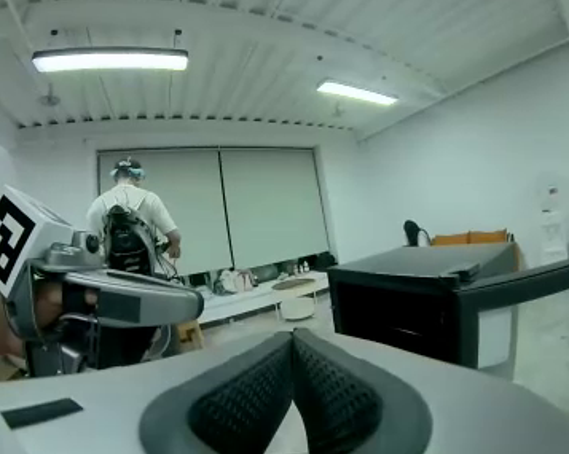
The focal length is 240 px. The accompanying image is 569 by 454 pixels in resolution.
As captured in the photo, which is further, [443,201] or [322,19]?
[443,201]

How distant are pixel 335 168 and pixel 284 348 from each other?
14.570ft

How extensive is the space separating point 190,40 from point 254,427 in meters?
2.629

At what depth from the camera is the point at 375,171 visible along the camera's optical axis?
427.6cm

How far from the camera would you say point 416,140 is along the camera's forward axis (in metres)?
3.440

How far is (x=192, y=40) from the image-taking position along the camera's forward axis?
1.801 meters

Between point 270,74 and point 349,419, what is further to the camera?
point 270,74

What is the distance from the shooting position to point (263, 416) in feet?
0.288

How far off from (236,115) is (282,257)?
94.97 inches

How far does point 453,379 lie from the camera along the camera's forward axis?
0.199 ft

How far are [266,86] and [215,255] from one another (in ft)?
8.297

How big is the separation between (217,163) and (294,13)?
2.485 meters

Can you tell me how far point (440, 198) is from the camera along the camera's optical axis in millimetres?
3213

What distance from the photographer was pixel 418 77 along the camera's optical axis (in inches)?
102.73

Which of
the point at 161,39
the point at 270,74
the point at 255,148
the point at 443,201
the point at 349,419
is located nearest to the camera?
the point at 349,419

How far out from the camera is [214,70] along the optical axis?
2332mm

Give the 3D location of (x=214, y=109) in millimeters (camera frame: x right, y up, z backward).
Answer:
(-1033, 1696, -3205)

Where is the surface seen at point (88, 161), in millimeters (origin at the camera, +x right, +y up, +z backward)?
(-2729, 862, -2777)

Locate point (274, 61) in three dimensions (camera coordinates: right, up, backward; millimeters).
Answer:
(-123, 1813, -2305)

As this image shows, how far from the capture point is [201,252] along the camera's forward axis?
357.9 cm

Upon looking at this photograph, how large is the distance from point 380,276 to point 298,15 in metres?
2.299

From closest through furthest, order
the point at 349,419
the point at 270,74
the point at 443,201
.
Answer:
the point at 349,419 < the point at 270,74 < the point at 443,201

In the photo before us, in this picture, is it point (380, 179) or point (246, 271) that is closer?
point (246, 271)
